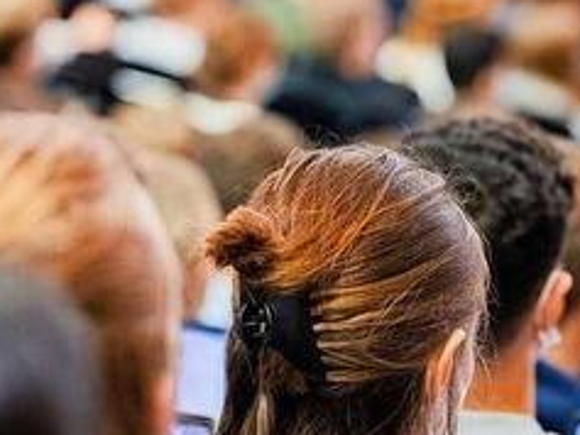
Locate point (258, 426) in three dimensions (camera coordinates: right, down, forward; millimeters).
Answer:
(-32, 209, 4160)

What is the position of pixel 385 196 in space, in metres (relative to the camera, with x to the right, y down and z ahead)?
(0.09, -0.02, 4.09)

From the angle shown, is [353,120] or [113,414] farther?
[353,120]

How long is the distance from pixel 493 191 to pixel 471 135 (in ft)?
0.68

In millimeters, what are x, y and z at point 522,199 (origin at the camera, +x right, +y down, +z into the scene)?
(303, -24, 5429)

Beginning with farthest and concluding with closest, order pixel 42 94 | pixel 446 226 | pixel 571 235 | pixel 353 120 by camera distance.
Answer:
pixel 353 120 → pixel 42 94 → pixel 571 235 → pixel 446 226

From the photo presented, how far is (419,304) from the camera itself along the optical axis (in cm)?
408

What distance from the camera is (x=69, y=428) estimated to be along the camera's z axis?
6.62ft

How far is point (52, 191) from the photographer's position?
114 inches

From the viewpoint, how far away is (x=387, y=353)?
407cm

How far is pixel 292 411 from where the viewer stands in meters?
4.14

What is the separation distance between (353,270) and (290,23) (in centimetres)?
1097

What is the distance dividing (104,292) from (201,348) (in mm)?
3277

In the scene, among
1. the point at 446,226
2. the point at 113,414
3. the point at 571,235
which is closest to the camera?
the point at 113,414

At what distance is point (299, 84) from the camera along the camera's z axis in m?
12.9

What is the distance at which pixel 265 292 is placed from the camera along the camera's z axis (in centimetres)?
409

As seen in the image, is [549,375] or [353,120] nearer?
[549,375]

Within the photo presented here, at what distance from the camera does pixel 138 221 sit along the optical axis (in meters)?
2.88

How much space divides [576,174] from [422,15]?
25.7ft

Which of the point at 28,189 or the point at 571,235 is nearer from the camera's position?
the point at 28,189

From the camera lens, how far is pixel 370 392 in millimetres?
4111

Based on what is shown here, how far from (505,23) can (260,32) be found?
2.77 metres

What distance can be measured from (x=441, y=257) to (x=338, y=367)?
15 centimetres
